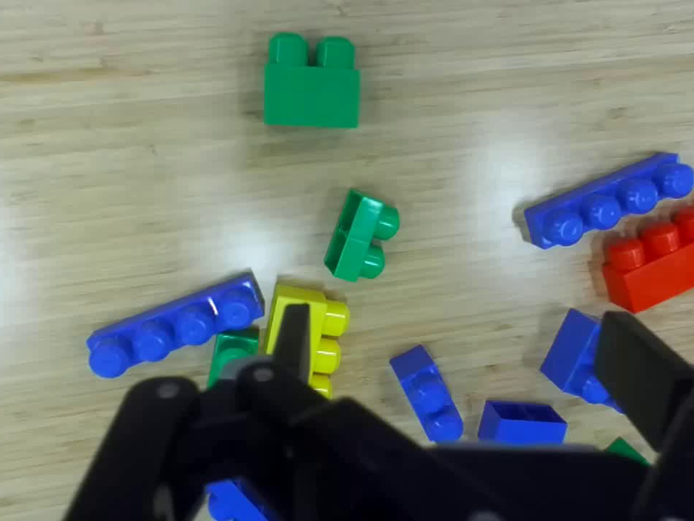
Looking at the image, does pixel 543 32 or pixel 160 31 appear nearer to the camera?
pixel 160 31

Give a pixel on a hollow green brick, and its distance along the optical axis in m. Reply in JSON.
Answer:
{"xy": [363, 232], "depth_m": 0.386}

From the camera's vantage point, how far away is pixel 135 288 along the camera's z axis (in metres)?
0.409

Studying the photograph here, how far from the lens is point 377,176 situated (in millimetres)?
409

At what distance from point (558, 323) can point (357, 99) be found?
26.3 cm

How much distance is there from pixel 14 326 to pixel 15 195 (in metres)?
0.100

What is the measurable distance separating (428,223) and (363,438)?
34.6 cm

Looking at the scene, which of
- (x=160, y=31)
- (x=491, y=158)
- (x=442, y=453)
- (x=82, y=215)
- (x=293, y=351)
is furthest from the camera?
(x=491, y=158)

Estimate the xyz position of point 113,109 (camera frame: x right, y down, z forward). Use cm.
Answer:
(-16.1, -10.5, 37.4)

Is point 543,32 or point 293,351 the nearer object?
point 293,351

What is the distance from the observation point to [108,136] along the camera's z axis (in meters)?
0.378

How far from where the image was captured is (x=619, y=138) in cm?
42.4

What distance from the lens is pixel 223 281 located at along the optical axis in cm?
41.5

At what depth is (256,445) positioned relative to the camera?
11.5 centimetres

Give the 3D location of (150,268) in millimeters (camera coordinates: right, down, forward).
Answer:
(-149, 6, 406)

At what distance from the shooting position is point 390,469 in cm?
8.1

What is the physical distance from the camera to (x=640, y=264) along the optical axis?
422mm

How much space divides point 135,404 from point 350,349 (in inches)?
13.57
